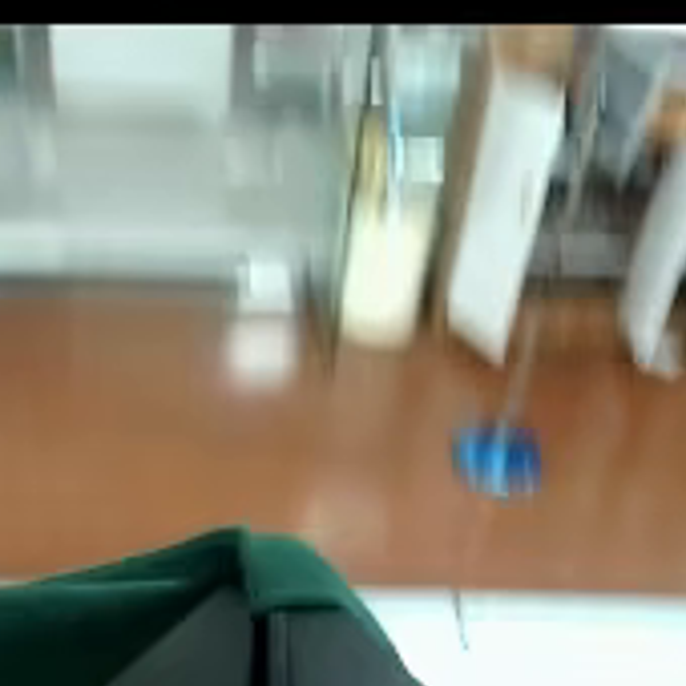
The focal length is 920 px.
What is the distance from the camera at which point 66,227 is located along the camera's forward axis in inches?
93.80

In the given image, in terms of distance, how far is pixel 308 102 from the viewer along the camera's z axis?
7.930 feet

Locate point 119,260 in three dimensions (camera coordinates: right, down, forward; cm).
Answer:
(-60.5, -22.5, 248.5)

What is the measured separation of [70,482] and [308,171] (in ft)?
3.585

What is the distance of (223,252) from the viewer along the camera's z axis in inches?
100.70

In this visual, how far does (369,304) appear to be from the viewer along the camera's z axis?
2610mm

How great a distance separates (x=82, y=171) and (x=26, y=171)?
5.47 inches

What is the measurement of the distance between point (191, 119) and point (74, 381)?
73.1cm

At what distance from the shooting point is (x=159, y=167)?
2392 mm

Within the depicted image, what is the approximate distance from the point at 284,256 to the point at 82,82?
2.314ft

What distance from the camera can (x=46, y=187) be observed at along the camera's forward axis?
2.319 meters

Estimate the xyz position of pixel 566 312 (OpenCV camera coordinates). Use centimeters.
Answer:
(62.7, -8.2, 269.6)

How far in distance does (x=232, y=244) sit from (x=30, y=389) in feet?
2.362

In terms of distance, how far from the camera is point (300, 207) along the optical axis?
100.23 inches

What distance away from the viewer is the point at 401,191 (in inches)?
97.35

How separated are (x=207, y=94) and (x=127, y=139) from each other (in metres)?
0.230

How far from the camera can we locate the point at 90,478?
1.869m

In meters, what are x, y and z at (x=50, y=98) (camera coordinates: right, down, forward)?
(-0.704, -0.589, 2.227)
